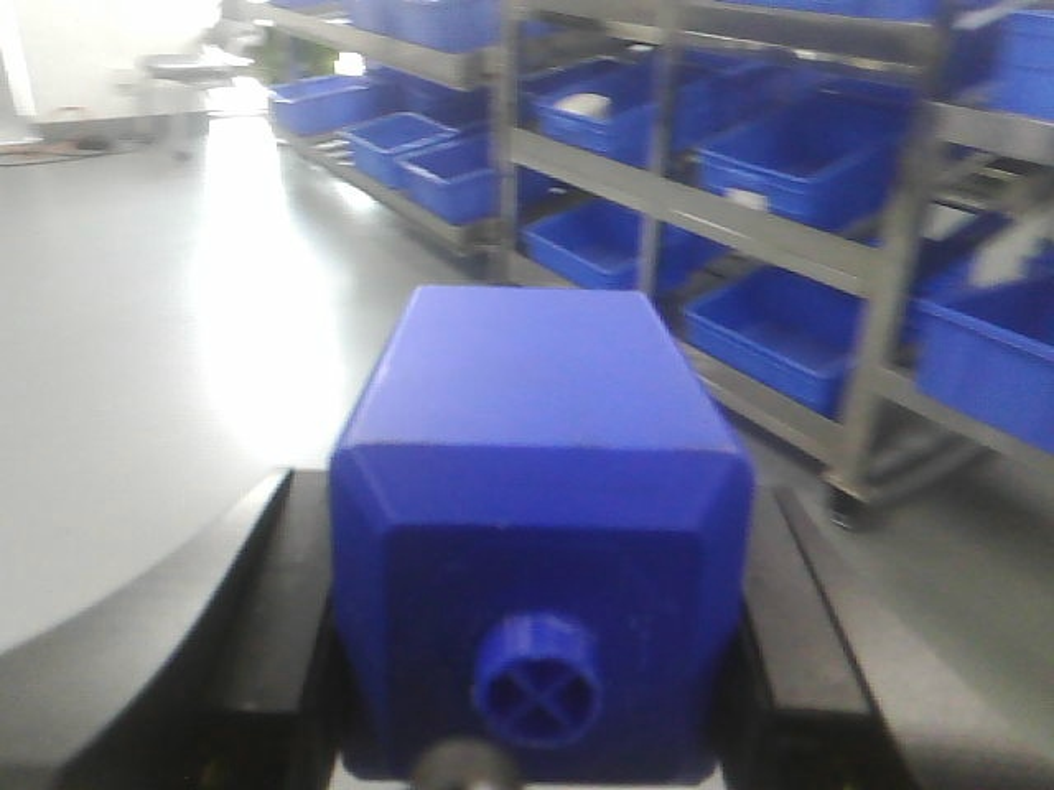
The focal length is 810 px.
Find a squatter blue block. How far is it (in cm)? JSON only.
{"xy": [544, 484], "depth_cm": 7.9}
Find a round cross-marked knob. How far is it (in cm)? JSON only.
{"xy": [536, 692], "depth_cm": 8.0}
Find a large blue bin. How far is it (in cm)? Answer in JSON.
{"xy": [985, 366], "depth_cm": 135.3}
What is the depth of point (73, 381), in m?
2.19
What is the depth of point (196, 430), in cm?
201.2
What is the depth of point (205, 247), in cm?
305.7
